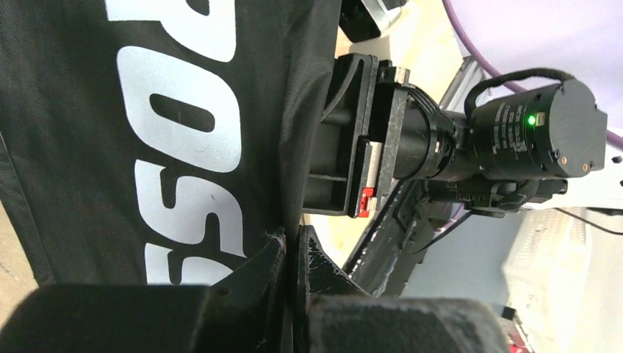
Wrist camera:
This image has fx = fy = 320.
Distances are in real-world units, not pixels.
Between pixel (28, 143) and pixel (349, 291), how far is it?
approx. 20.4 cm

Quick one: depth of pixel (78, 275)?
approx. 20.4 cm

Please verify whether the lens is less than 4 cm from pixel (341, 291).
no

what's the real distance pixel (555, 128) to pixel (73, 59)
approx. 25.1 cm

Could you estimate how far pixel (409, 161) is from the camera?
approx. 21.6 cm

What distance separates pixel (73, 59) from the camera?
approx. 15.6 cm

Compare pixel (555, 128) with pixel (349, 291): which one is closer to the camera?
pixel (349, 291)

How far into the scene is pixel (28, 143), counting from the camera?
approx. 17.7 cm

